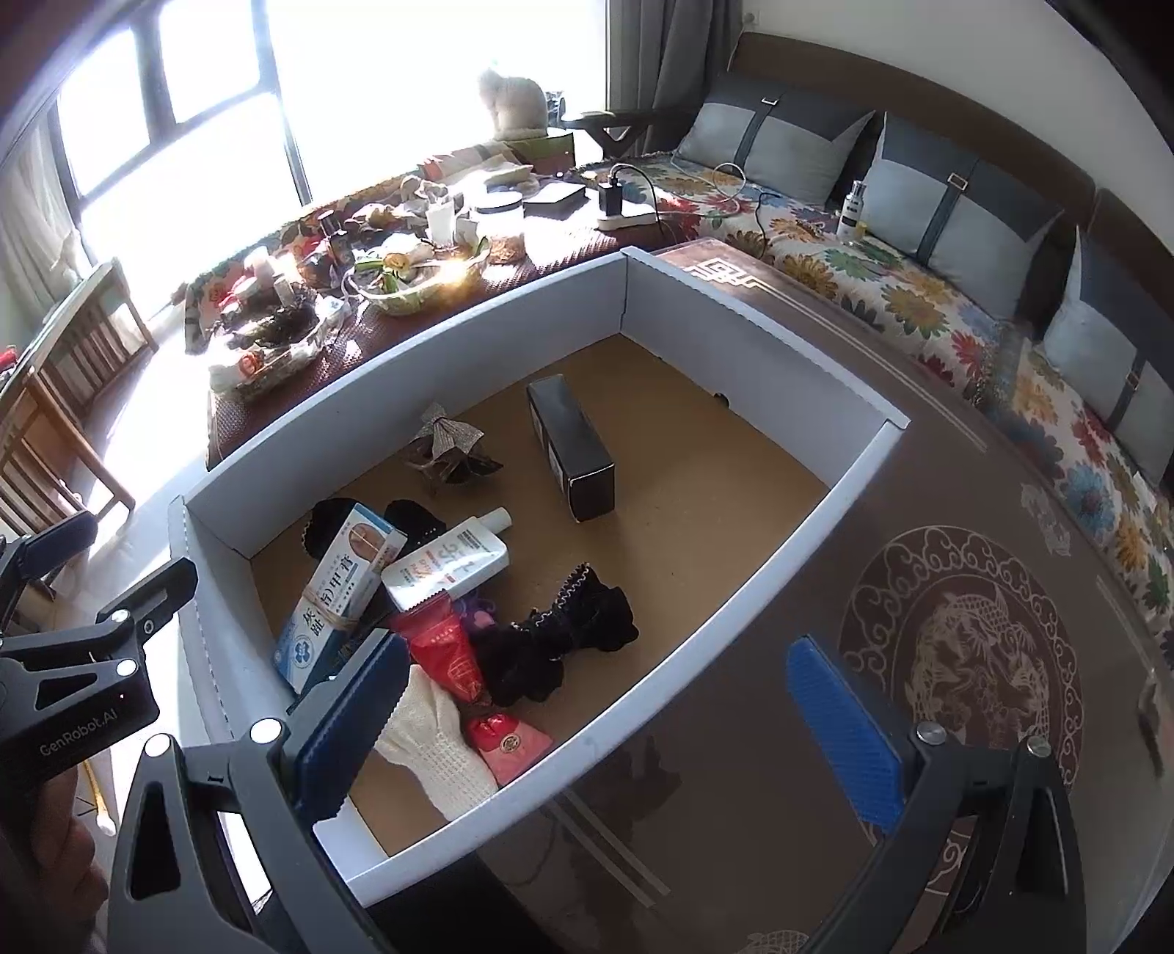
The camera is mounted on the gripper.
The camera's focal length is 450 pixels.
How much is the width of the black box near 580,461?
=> Approx. 0.037 meters
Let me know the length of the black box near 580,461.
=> Approx. 0.112 meters
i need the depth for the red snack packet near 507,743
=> Approx. 0.233 meters
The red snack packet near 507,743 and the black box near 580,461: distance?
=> Approx. 0.183 meters
